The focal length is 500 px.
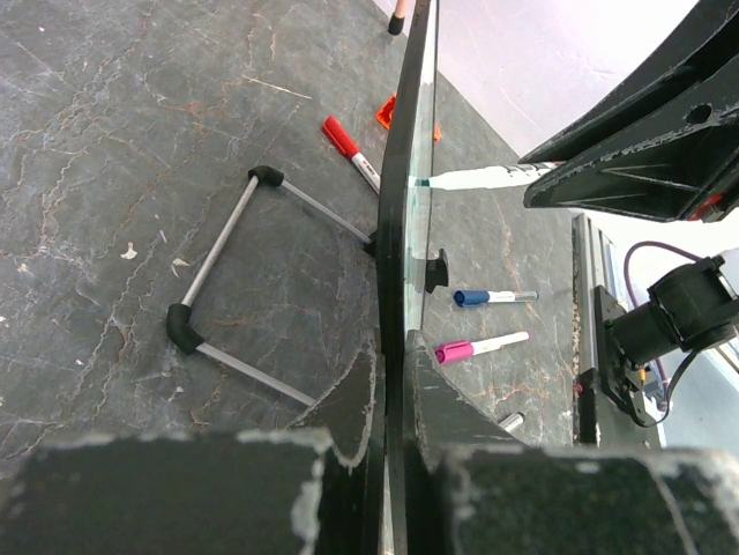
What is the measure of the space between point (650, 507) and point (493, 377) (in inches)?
15.28

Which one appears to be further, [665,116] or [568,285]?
[568,285]

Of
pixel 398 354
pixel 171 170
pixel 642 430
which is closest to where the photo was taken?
pixel 398 354

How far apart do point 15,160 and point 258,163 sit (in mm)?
145

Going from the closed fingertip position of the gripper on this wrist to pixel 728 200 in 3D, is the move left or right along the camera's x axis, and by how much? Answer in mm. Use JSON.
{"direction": "right", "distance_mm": 163}

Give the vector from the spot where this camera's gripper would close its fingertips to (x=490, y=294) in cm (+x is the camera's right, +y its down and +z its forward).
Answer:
(10.2, -0.4, 30.2)

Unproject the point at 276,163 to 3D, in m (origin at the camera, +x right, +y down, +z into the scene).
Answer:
(-0.068, -0.084, 0.373)

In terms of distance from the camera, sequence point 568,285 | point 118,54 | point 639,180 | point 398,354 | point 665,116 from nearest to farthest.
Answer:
point 398,354 < point 665,116 < point 639,180 < point 118,54 < point 568,285

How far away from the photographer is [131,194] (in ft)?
0.92

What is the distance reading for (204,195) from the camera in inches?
12.32

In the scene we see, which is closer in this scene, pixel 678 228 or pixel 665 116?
pixel 665 116

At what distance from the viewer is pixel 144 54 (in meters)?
0.35

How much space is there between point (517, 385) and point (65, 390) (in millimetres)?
329

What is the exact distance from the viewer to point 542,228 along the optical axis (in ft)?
2.16

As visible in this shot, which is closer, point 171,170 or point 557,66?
point 171,170

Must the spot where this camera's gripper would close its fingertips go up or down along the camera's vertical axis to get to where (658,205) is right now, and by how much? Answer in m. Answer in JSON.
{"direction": "up", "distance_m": 0.055}

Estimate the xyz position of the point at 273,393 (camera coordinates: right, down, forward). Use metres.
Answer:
(-0.050, 0.061, 0.268)

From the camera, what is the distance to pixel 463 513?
0.03 m

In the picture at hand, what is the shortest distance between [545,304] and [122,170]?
0.43 m

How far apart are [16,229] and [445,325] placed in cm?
28.0

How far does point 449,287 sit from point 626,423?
9.87 inches

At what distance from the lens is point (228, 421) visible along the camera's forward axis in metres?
0.24

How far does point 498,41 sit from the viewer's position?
70.7 cm

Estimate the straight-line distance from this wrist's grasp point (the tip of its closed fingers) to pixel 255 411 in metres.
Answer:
0.14

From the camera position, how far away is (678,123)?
0.651 ft

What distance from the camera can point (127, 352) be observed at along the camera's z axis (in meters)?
0.23

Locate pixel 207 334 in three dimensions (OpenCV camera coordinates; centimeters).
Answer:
(-8.3, 2.9, 26.3)
